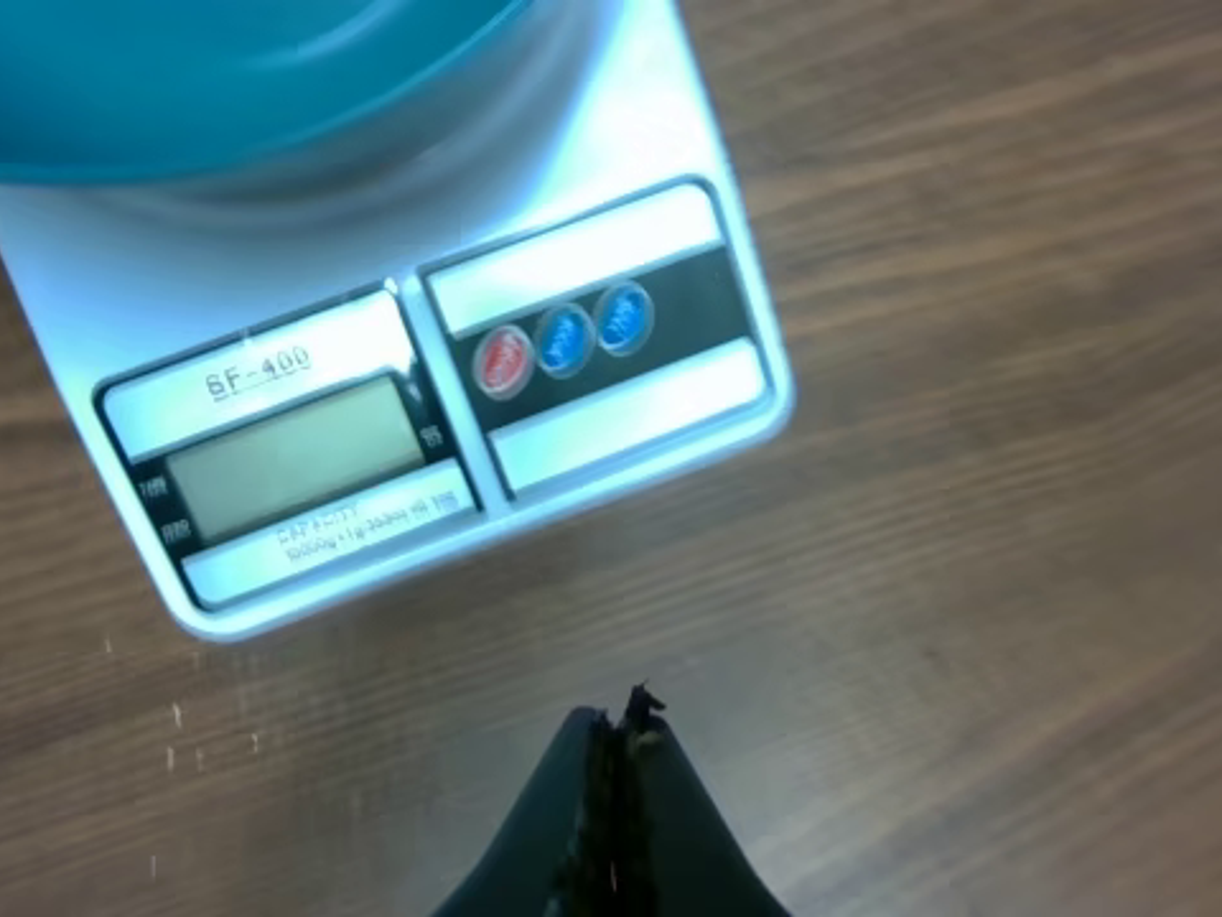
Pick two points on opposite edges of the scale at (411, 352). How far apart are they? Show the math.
Actual size ≈ 15.2 cm
Edges: (74, 424), (738, 202)
Size in pixels = √((738 − 74)² + (424 − 202)²) = 700 px
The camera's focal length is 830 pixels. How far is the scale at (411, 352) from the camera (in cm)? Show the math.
Depth = focal length × actual size ÷ size in pixels = 830 × 15.2 ÷ 700 = 18.0 cm
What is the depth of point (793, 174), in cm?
21.0
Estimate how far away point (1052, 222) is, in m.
0.22
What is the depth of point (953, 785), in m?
0.23
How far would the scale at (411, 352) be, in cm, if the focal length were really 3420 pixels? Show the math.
Depth = focal length × actual size ÷ size in pixels = 3420 × 15.2 ÷ 700 = 74.3 cm
